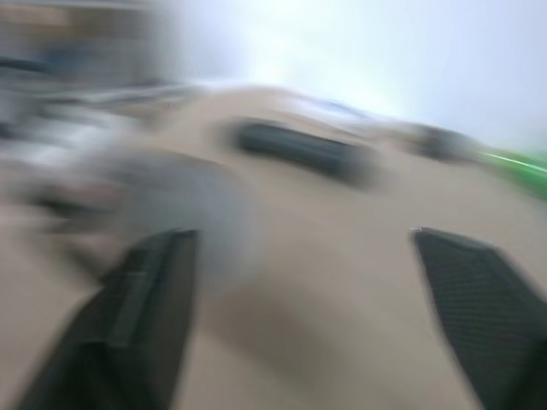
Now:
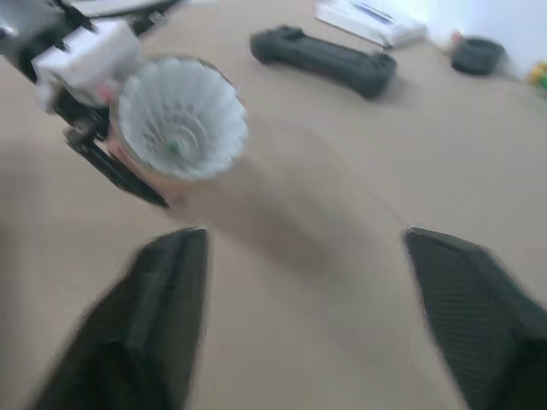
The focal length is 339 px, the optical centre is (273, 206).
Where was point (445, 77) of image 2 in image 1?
[415, 160]
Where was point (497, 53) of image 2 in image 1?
[461, 141]
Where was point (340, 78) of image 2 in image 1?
[319, 164]
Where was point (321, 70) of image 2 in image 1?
[299, 157]
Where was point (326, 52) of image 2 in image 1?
[303, 141]
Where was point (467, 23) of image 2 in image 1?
[426, 115]
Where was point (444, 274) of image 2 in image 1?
on the gripper
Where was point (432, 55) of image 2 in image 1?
[399, 142]
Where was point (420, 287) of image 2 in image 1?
on the gripper
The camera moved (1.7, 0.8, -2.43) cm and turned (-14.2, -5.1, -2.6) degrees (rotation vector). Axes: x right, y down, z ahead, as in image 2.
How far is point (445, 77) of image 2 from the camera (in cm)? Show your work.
In image 1: (415, 160)
Lens distortion: small
Without the rotation = (415, 160) rotated by (14.2, 5.1, 2.6) degrees = (467, 73)
Shift in x = 467 - 445 = 22 px
Pixels from centre = 467 - 273 = 194 px
Depth = (focal length * move right - pixels from centre * move ahead) / shift = (339 * 1.7 - 194 * (-2.43)) / 22 = (576.3 - (-471.42)) / 22 = 1047.72 / 22 = 47.6 cm
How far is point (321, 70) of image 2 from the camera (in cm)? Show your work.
In image 1: (299, 157)
Lens distortion: small
Without the rotation = (299, 157) rotated by (14.2, 5.1, 2.6) degrees = (337, 67)
Shift in x = 337 - 321 = 16 px
Pixels from centre = 337 - 273 = 64 px
Depth = (focal length * move right - pixels from centre * move ahead) / shift = (339 * 1.7 - 64 * (-2.43)) / 16 = (576.3 - (-155.52)) / 16 = 731.82 / 16 = 45.7 cm
